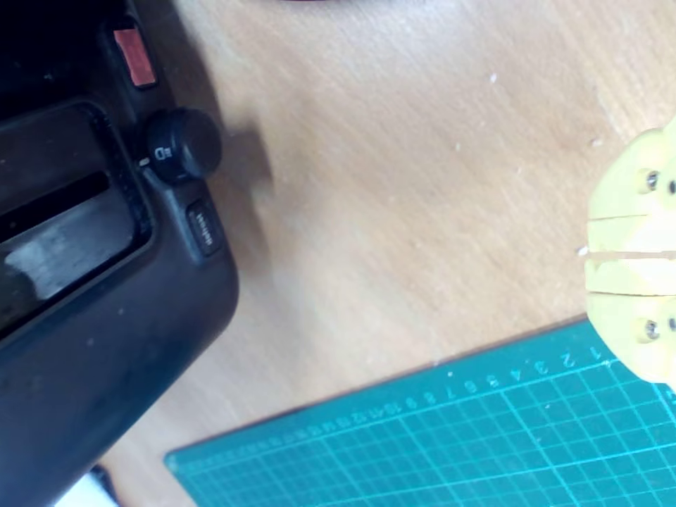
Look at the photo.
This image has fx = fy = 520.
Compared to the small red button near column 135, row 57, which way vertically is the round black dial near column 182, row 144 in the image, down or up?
down
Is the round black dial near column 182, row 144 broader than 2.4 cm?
Yep.
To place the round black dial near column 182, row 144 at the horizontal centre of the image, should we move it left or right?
right
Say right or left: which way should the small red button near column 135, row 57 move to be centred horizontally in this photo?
right
